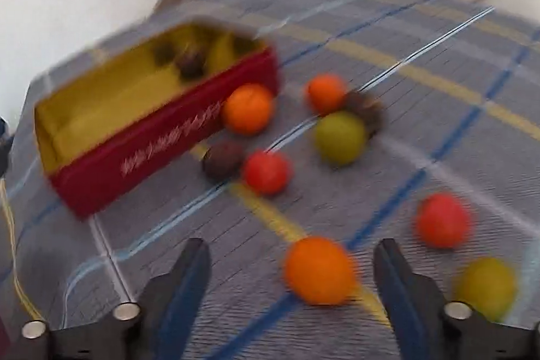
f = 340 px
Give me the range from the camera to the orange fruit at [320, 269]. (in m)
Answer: 0.162 meters
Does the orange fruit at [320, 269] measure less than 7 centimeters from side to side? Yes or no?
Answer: Yes
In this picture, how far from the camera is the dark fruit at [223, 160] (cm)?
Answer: 23.9 centimeters
